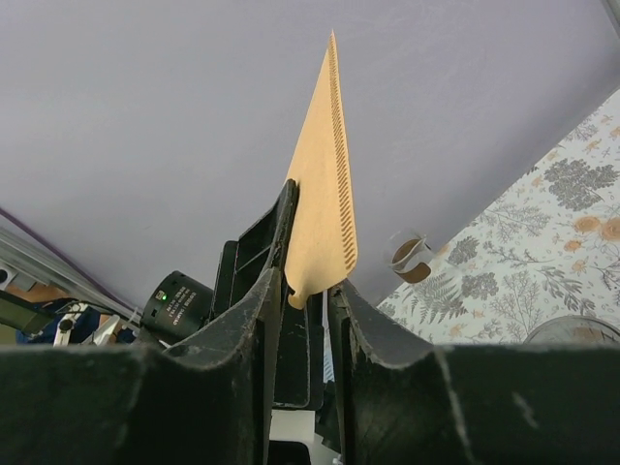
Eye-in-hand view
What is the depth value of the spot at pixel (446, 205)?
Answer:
From where the picture was taken, the spot at pixel (446, 205) is about 77.0 centimeters away.
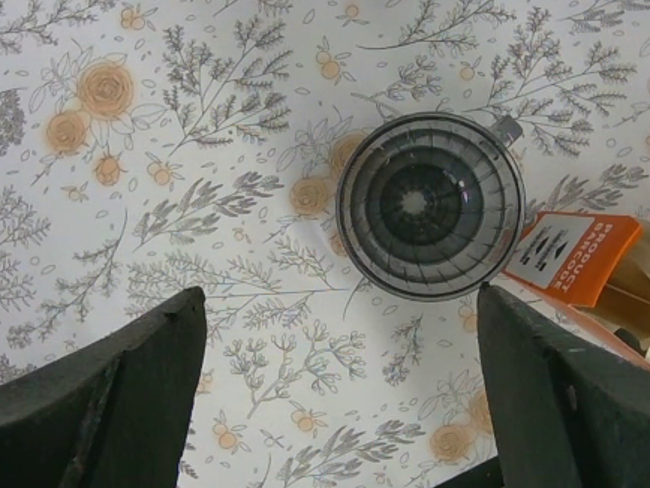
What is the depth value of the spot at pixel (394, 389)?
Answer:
From where the picture was taken, the spot at pixel (394, 389) is about 41.9 centimeters away.
